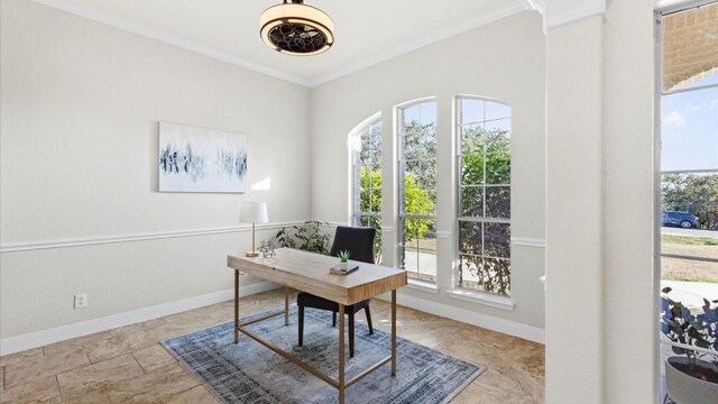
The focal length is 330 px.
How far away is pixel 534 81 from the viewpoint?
2.97m

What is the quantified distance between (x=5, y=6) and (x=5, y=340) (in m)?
2.79

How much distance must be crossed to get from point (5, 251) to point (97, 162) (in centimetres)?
101

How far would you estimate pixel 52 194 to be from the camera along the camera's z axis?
2.98m

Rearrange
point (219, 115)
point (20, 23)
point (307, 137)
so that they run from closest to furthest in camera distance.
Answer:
point (20, 23) → point (219, 115) → point (307, 137)

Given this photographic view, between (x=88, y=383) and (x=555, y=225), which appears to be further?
(x=88, y=383)

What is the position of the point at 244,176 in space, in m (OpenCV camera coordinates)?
(-1.49, -0.33, 4.30)

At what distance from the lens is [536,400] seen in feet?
7.07

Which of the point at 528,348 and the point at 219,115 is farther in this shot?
the point at 219,115

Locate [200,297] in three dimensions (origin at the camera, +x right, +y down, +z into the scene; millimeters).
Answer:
(-1889, 1141, 3939)

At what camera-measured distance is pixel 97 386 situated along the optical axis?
7.61 feet

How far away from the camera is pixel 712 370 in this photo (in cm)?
135

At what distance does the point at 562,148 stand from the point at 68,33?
13.6 feet

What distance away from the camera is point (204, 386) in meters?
2.31

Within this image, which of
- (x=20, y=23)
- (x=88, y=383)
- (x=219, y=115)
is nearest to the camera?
(x=88, y=383)

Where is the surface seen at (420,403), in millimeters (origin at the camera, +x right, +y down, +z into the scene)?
(391, 1288, 2117)

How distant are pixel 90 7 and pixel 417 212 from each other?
3.87 metres

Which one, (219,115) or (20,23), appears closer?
(20,23)

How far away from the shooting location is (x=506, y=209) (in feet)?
10.8

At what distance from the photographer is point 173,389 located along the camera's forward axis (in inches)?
89.7

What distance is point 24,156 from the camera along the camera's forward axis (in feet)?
9.33

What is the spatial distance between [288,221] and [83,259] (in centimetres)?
236

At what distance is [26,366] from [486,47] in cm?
482
